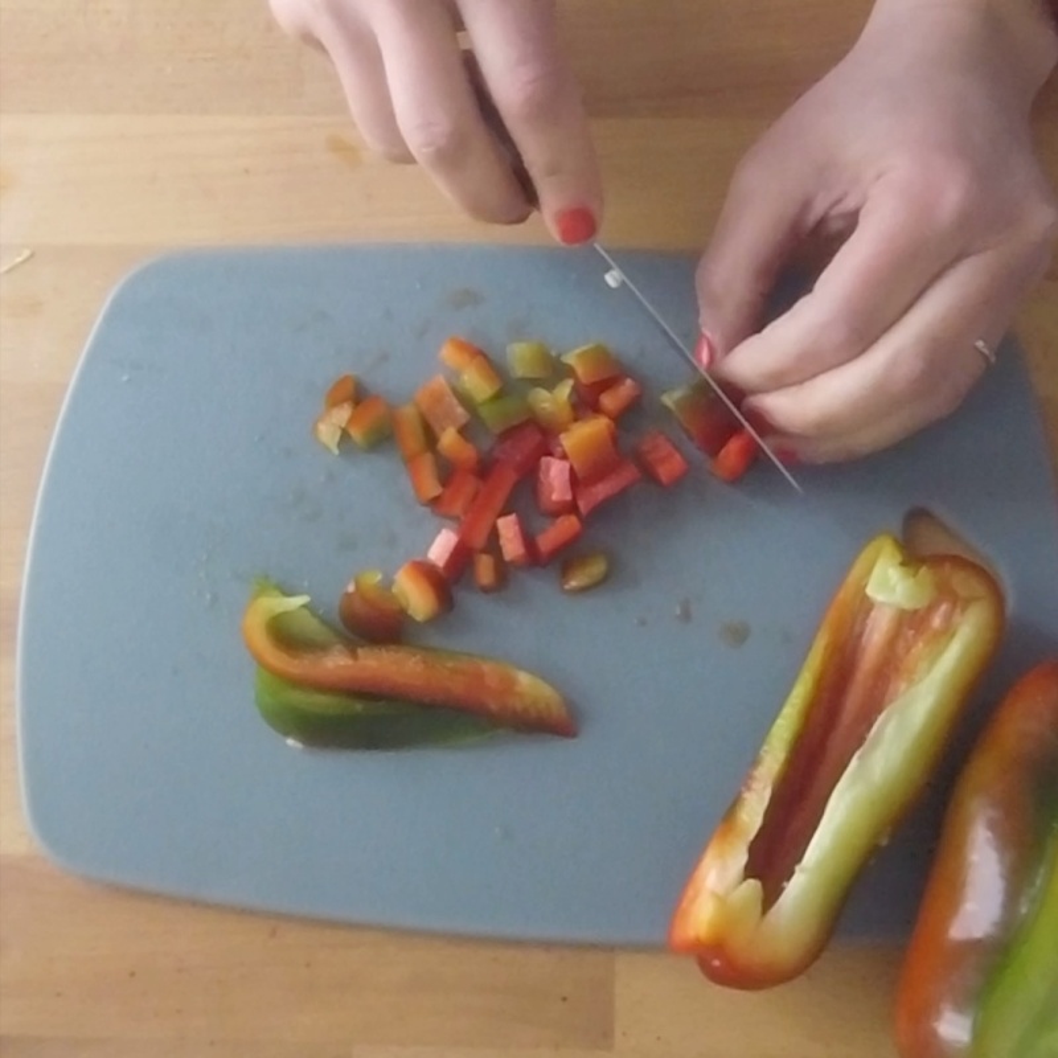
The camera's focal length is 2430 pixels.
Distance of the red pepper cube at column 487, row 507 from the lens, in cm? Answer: About 73.3 cm.
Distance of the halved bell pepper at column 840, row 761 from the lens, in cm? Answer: About 69.4 cm.
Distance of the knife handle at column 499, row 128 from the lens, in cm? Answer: About 66.8 cm.
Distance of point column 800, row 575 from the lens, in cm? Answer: About 72.6 cm.
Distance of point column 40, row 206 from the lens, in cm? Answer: About 76.2 cm.
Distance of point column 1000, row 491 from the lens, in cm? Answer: About 72.8 cm.
